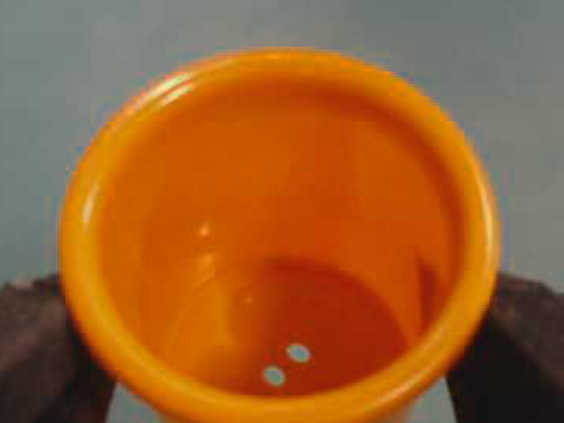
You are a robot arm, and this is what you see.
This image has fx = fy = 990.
### Who's closer to the camera, the spot at (256, 84) or the spot at (307, 283)?
A: the spot at (256, 84)
B: the spot at (307, 283)
A

### Let me know the depth of the spot at (102, 330).
A: 6.0 cm
B: 11.2 cm
B

### Depth check: which is nearer the camera, the spot at (373, 392) or the spot at (304, 248)?
A: the spot at (373, 392)
B: the spot at (304, 248)
A

